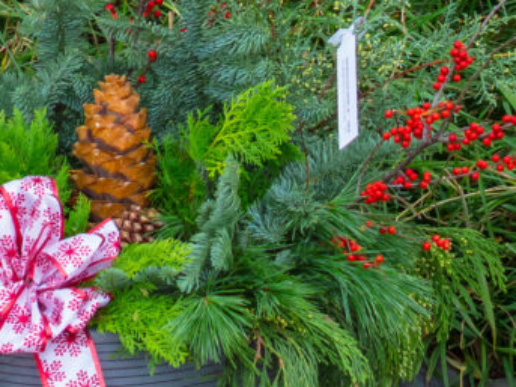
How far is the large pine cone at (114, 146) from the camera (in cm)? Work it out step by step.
Edge pixels: (111, 74), (116, 217)
Physical size ≈ 25.4 cm
Apparent size = √((116 - 111)² + (217 - 74)²) = 143 px
Focal length ≈ 1540 px
Depth = focal length × physical size / apparent size = 1540 × 25.4 / 143 = 273.5 cm
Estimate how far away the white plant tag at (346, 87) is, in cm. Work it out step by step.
Edge pixels: (342, 28), (346, 147)
Physical size ≈ 19.4 cm
Apparent size = √((346 - 342)² + (147 - 28)²) = 119 px
Depth = focal length × physical size / apparent size = 1540 × 19.4 / 119 = 251.1 cm
